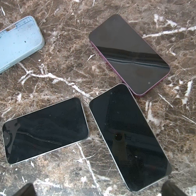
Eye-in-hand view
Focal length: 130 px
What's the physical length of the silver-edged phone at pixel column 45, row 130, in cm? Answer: 14.6 cm
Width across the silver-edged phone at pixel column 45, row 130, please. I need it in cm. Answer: 7.1 cm
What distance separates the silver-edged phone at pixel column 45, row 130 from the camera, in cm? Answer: 22.3 cm
